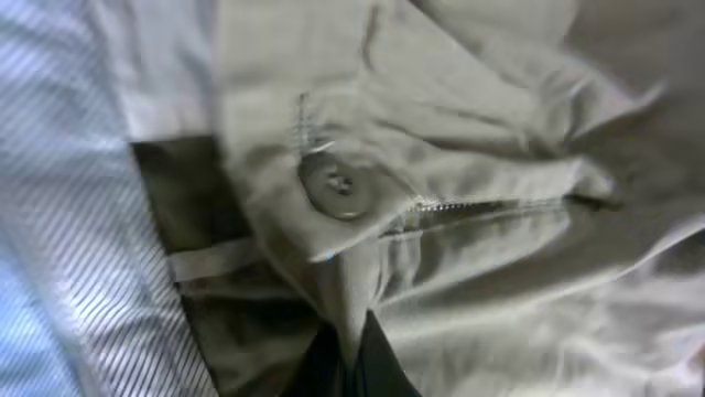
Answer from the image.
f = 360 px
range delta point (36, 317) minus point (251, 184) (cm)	-2.7
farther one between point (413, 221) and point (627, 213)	point (627, 213)
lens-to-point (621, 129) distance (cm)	20.5
